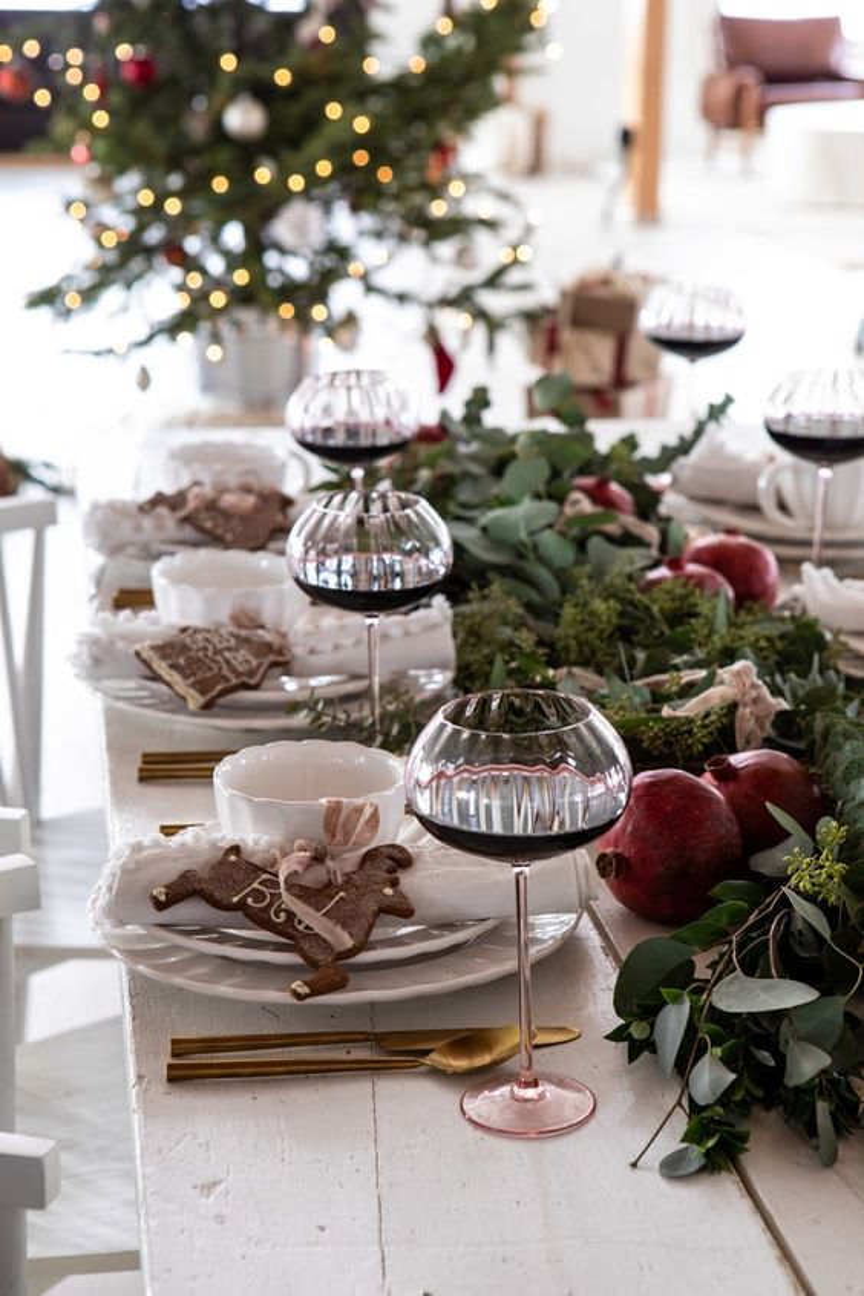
the wine glass with red wine at 521,821 - width - 9 centimeters
distance camera to the wine glass with red wine at 521,821 - 129 centimeters
the gold knife at 350,1036 long side - 21 centimeters
the gold spoon longest visible dimension - 21 centimeters
